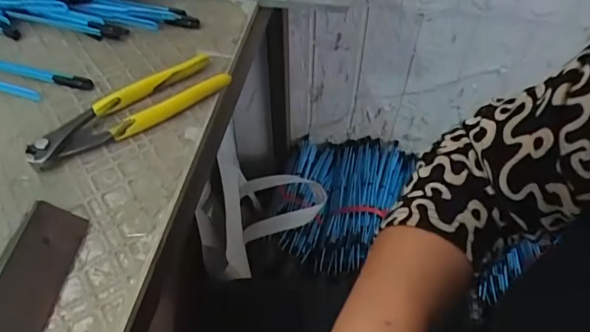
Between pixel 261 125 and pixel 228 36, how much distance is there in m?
0.447

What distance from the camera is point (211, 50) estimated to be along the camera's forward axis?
1.429ft

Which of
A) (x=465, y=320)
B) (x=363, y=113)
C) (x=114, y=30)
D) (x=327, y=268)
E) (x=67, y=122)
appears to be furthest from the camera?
(x=363, y=113)

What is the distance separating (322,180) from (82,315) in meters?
0.586

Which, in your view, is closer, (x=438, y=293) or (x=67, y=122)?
(x=438, y=293)

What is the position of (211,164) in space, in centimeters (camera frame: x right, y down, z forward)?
(-13.1, -0.2, 73.0)

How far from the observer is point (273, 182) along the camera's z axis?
0.751 m

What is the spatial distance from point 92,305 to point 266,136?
2.162ft

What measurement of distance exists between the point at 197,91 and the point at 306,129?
533mm

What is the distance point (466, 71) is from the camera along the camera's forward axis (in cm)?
72.4

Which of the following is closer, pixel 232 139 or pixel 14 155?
pixel 14 155

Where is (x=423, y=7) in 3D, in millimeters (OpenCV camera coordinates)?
(181, -223, 649)

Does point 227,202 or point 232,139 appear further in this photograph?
point 232,139

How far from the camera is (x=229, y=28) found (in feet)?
1.478

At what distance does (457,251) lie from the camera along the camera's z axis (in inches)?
10.96

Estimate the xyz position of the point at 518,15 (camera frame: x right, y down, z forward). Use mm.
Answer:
(310, -210, 642)

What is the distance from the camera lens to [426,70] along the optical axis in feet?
2.414

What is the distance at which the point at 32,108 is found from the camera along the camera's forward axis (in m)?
0.388

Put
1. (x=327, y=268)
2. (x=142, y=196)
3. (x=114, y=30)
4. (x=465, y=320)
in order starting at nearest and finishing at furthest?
1. (x=465, y=320)
2. (x=142, y=196)
3. (x=114, y=30)
4. (x=327, y=268)

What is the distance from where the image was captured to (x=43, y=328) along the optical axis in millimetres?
269

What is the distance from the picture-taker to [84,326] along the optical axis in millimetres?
271

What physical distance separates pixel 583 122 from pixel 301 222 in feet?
1.618

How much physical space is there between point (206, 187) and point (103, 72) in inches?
13.27
